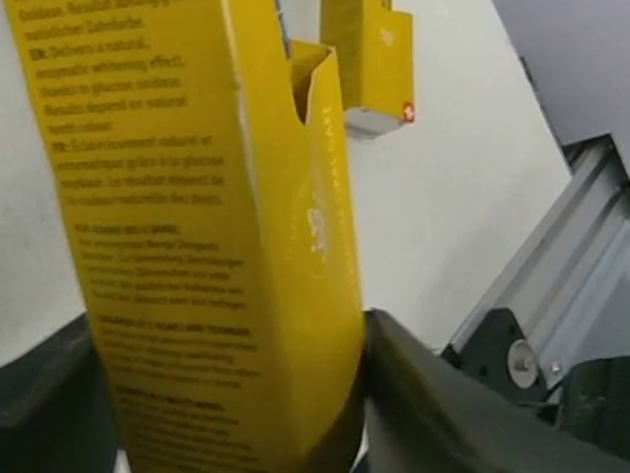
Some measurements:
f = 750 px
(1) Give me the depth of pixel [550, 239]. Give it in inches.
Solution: Around 20.8 inches
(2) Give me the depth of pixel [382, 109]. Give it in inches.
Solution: Around 14.6 inches
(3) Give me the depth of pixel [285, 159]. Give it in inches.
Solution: Around 3.8 inches
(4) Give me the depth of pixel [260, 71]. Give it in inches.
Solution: Around 3.6 inches
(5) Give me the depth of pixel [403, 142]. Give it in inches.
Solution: Around 17.0 inches
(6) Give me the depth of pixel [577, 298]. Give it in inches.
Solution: Around 21.3 inches
